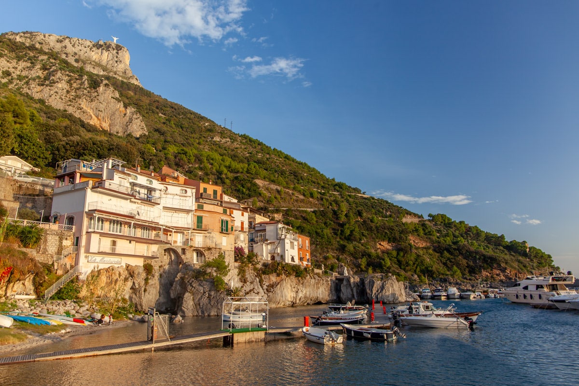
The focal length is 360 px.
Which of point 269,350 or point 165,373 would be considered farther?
point 269,350

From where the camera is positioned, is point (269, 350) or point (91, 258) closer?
point (269, 350)

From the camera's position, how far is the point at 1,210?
35.7 meters

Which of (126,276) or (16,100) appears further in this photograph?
(16,100)

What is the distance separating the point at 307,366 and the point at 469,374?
8.79 m

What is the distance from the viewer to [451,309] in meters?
40.0

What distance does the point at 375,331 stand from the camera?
94.8ft

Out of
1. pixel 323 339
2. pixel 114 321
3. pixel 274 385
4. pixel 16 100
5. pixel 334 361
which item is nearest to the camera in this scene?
pixel 274 385

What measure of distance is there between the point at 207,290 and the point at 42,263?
1572cm

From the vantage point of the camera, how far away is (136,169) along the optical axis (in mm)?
43719

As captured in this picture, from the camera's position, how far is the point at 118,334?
27203 millimetres

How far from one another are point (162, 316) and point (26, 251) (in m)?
16.8

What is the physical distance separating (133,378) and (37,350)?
798 centimetres

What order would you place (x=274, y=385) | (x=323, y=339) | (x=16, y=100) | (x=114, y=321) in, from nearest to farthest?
(x=274, y=385)
(x=323, y=339)
(x=114, y=321)
(x=16, y=100)

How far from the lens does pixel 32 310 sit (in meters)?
28.5

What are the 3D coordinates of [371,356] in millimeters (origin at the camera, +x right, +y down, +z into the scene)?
(5225, 10465, 23297)

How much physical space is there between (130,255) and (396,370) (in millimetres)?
29839

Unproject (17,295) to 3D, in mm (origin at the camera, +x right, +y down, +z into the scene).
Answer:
(-22371, 8421, 29953)

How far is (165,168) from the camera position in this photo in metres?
52.5

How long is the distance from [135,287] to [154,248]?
530 cm

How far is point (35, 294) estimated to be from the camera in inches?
1232

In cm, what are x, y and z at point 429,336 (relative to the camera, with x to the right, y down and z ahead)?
(1196, 1229, 3123)

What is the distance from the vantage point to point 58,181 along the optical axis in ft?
131
